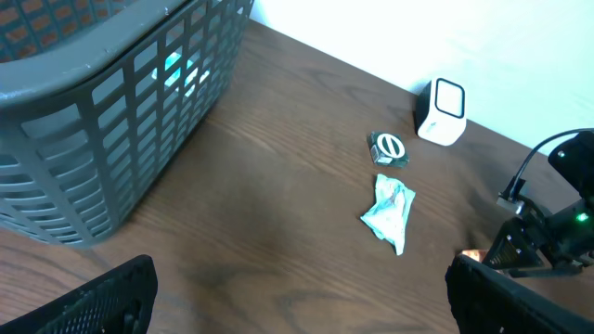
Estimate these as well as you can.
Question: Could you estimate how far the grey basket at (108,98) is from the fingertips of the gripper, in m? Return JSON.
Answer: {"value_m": 0.159}

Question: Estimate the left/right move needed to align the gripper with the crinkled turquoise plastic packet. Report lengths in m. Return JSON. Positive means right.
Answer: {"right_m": 0.125}

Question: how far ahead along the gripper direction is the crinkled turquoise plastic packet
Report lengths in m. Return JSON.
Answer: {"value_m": 0.295}

